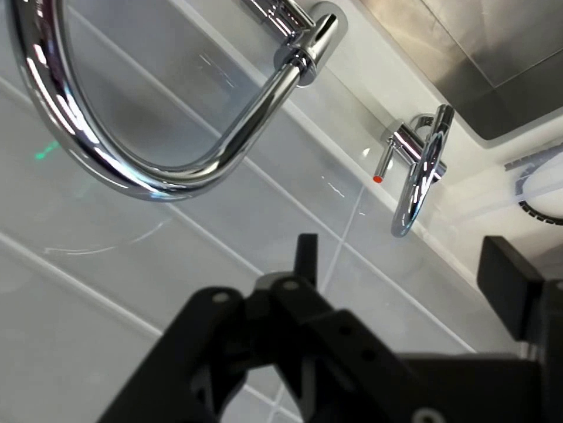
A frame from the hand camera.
| depth of the point at (52, 300) (centimetres) | 35.4 |
| real distance the point at (532, 60) to the point at (409, 170) (centimetres) | 29.4 |
| the point at (371, 168) z distance from camera (centimetres) | 59.0 |
| distance from the point at (371, 168) to the point at (359, 230) (centimetres) | 9.2 |
| the point at (126, 361) observed depth (centimetres) | 36.8 |
| the point at (183, 379) vs the point at (532, 60) nearer camera | point at (183, 379) |
| the point at (409, 170) depth (centimetres) | 55.2 |
| distance the point at (183, 379) to the point at (52, 300) (centimetres) | 31.3 |
